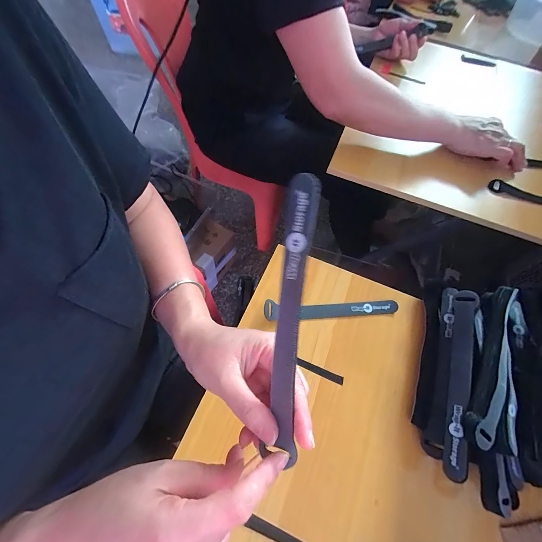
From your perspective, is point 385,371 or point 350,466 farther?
point 385,371

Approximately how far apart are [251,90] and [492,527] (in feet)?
2.869

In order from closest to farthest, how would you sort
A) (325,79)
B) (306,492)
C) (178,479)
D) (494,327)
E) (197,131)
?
1. (178,479)
2. (306,492)
3. (494,327)
4. (325,79)
5. (197,131)

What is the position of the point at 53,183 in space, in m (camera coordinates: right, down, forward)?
(-0.138, -0.056, 0.174)

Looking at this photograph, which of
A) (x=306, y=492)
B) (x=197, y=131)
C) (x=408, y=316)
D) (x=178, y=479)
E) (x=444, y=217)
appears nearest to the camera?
(x=178, y=479)

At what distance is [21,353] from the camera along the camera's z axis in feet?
0.569

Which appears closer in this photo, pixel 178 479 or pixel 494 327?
pixel 178 479

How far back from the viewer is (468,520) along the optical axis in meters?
0.296

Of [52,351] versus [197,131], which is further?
[197,131]

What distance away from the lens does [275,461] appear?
18.2 centimetres

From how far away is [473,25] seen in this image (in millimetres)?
1367

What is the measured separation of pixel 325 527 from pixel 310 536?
0.057ft

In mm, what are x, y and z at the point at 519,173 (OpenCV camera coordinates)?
(499, -196, 554)

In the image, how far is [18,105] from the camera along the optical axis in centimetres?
16.2

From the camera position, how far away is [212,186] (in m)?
1.097

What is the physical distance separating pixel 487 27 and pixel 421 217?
4.721ft

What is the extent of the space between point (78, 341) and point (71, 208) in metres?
0.091

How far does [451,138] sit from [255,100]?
457 mm

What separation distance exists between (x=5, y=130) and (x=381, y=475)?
43.7 cm

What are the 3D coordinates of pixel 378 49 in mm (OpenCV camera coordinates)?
(280, -579, 718)

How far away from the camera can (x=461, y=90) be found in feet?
3.154

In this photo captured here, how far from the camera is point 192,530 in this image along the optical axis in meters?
0.149

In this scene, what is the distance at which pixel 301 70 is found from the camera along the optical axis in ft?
1.509
